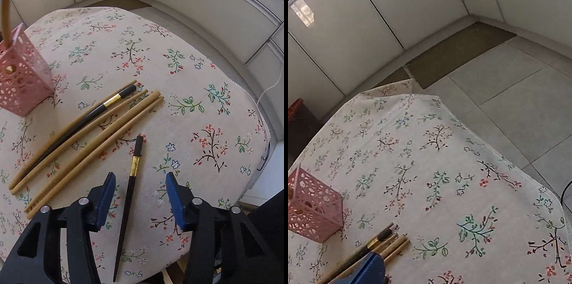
Q1. delta depth the red bin at (289, 121) vs the holder at (308, 205)?
A1. 657 millimetres.

Q2. Based on this photo, what's the distance between the holder at (308, 205) and the spot at (318, 83)?
A2. 1064 millimetres.

Q3. What's farther from the viewpoint: the spot at (350, 140) or the spot at (513, 33)?
A3. The spot at (513, 33).

